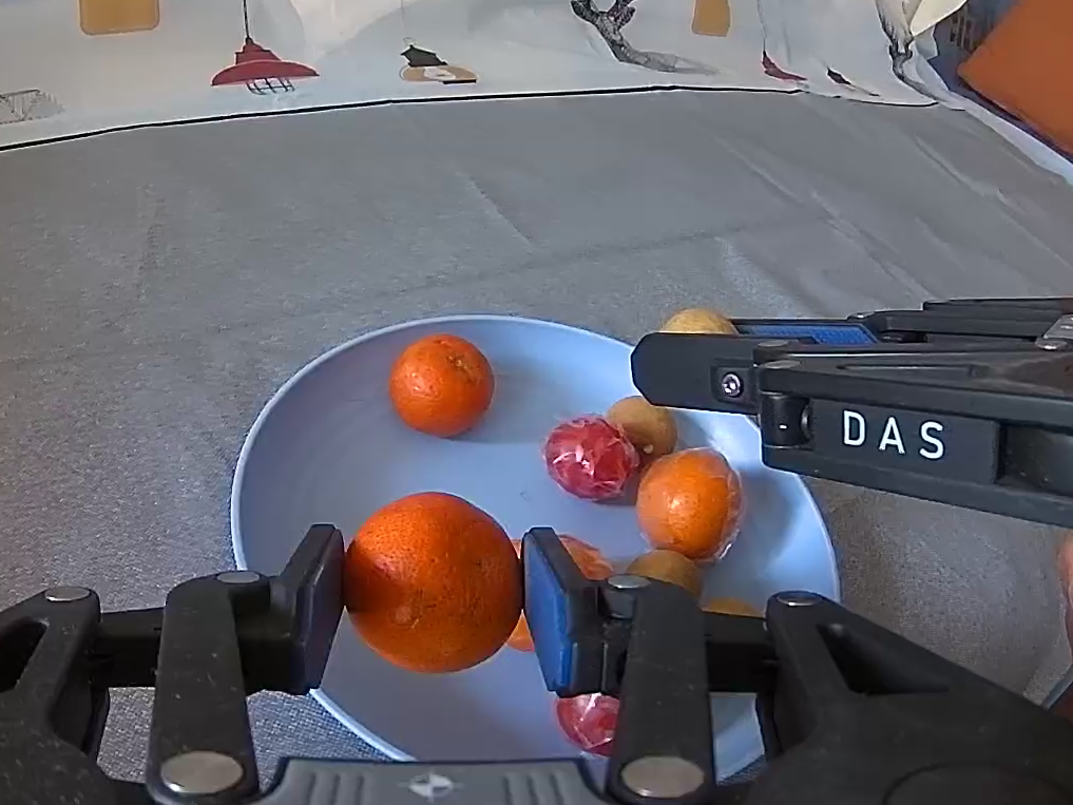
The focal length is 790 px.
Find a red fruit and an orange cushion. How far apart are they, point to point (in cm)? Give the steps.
Red fruit: at (591, 459), depth ≈ 26.4 cm
Orange cushion: at (1066, 77), depth ≈ 98.9 cm
Offset in the image plane ≈ 117.2 cm
Depth offset = 98.9 − 26.4 = 72.5 cm
Straight-line distance = √(offset in the image plane² + depth offset²) = √(117.2² + 72.5²) = 137.8 cm
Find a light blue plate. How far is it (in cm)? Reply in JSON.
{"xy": [327, 454], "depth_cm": 26.4}
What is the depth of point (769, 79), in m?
0.789
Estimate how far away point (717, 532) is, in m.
0.238
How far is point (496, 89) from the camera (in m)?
0.591
